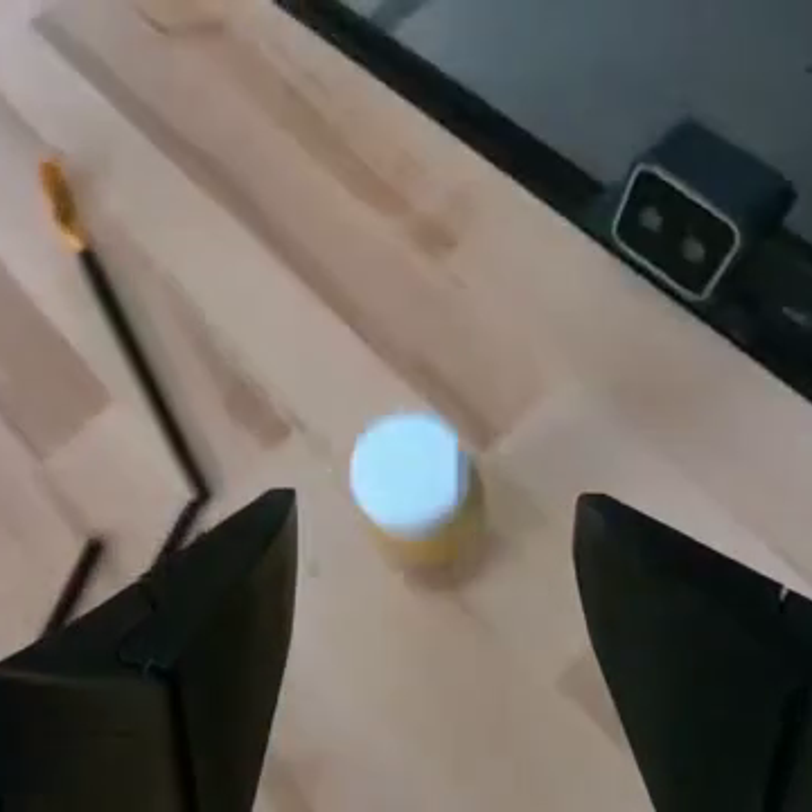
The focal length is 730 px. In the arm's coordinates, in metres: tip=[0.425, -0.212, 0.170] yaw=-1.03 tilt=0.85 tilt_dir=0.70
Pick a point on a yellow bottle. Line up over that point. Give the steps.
Yellow bottle: at (416, 488)
Spot straight below the gripper: (488, 681)
Gap right in the picture: about -0.010 m
Gap up in the picture: about 0.030 m
Picture right, in the arm's axes = (cos(yaw), sin(yaw)) = (cos(-1.03), sin(-1.03)) = (0.515, -0.857)
Picture up, in the arm's axes = (-sin(yaw), cos(yaw)) = (0.857, 0.515)
Move = gap right * picture right + gap up * picture up = -0.010 * (0.515, -0.857) + 0.030 * (0.857, 0.515) = (0.021, 0.024) m
Goal = tip + move = (0.425, -0.212) + (0.021, 0.024) = (0.446, -0.188) m
Distance to move = sqrt(0.021^2 + 0.024^2) = 0.032 m
Lined up before the move (within 0.02 m)? 0.032 >= 0.02, so no
